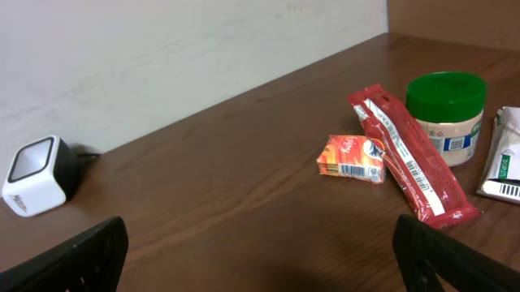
> Distance of the long red packet at x=443, y=208 from the gripper fingertips?
approx. 0.214 m
> Report the green-lidded jar at x=444, y=93's offset above or below the gripper's aim line in the gripper's frame.
0.011 m up
> How far apart are the jaw tips and the small orange box at x=349, y=159?
approx. 0.228 m
> What lateral offset separates the green-lidded jar at x=444, y=93 from the gripper's fingertips?
0.181 m right
> In the direction the fingers point, how far is the green-lidded jar at x=444, y=93 ahead of the jaws?
approx. 0.182 m
